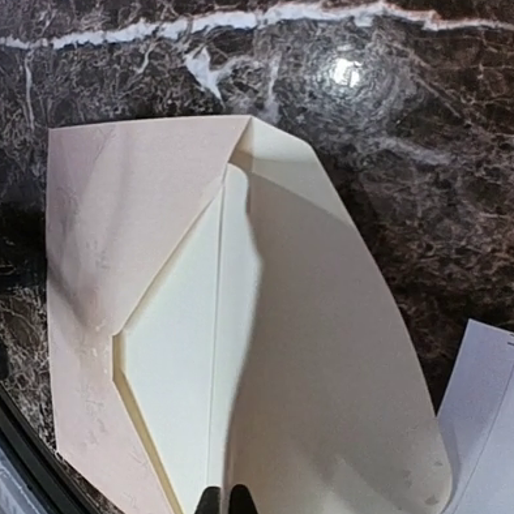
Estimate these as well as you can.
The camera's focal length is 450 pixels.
If someone pokes the left side of the cream letter from the camera's perspective, does it slide closer or farther with respect to the pinkish-tan envelope? Farther
To push the cream letter away from the pinkish-tan envelope, which side of the cream letter does my hand go on, right or left, from the camera's view? Left
Measuring distance in pixels from the image's bottom edge, which of the pinkish-tan envelope or the cream letter is closer? The cream letter
